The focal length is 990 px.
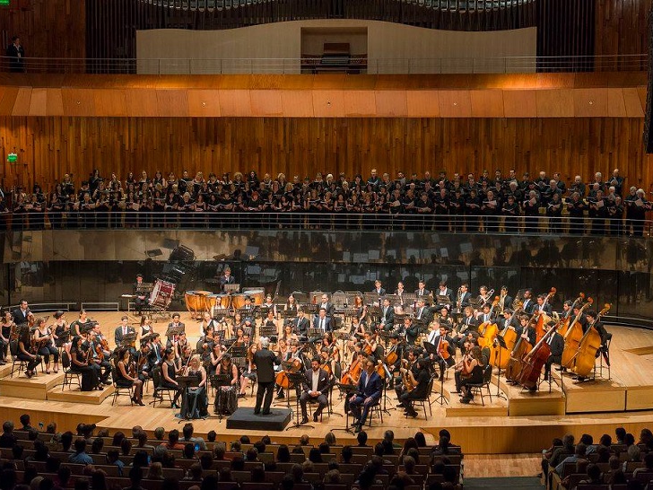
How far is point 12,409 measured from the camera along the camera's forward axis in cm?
1427

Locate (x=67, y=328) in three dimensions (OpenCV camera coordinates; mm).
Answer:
(-4170, 1337, 15906)

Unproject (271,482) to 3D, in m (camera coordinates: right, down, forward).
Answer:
(-0.48, 2.04, 8.50)

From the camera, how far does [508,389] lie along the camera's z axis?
46.8 feet

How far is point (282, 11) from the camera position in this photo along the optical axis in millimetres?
21957

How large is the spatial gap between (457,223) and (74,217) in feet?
26.4

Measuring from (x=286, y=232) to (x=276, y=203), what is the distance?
0.74 m

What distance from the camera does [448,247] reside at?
65.2 feet

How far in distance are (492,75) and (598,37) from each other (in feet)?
8.38

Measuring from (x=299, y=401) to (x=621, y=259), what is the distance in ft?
28.3

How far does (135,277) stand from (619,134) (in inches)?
426

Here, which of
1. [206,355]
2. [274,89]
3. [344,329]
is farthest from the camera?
[274,89]

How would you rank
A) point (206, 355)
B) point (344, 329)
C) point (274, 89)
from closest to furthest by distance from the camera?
point (206, 355)
point (344, 329)
point (274, 89)

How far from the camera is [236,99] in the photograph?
69.8ft

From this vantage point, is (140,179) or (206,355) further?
(140,179)

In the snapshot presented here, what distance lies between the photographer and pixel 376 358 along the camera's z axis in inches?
536

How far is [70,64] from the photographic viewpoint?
22.4 meters

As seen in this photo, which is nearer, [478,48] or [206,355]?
[206,355]

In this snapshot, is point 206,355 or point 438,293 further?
point 438,293

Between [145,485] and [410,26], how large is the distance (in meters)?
15.6

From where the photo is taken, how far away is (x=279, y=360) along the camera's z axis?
1386 cm

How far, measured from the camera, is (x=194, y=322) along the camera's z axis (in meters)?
19.4

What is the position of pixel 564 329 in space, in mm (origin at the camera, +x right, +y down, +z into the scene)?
(3645, 1297, 15081)
